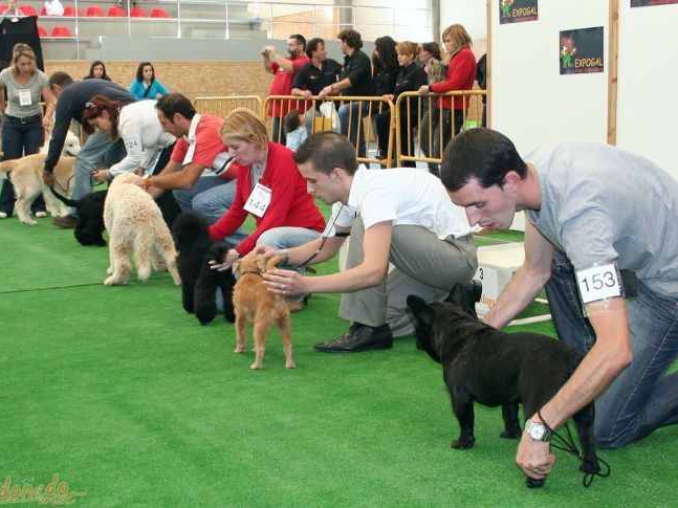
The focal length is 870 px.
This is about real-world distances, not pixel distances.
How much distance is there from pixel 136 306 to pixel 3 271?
1796 millimetres

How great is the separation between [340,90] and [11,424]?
775cm

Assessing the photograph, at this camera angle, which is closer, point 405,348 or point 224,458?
point 224,458

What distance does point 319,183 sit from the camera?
3.79 meters

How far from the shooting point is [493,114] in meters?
7.43

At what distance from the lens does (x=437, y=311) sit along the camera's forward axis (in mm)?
3106

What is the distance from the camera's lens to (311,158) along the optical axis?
3.75m

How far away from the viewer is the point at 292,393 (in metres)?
3.72

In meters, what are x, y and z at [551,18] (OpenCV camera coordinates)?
(1.62, -1.80, 6.66)

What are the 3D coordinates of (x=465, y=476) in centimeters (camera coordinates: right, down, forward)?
(41, 72, 282)

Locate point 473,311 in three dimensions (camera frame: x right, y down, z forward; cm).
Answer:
(53, 23, 347)

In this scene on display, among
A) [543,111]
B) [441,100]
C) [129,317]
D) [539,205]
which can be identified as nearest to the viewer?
[539,205]

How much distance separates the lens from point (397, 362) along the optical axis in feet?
13.6

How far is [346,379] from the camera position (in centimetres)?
390

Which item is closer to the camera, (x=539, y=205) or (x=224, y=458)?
(x=539, y=205)

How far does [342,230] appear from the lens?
4.27 meters

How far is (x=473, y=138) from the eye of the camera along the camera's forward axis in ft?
7.97

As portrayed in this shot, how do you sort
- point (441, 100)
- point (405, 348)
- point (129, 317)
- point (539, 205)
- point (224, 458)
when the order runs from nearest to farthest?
point (539, 205) → point (224, 458) → point (405, 348) → point (129, 317) → point (441, 100)

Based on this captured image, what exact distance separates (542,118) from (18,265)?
4.35m

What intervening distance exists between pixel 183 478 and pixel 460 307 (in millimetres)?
1136

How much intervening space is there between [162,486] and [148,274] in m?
3.52

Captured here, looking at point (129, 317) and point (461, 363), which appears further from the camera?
point (129, 317)

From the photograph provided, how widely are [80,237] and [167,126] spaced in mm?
2257
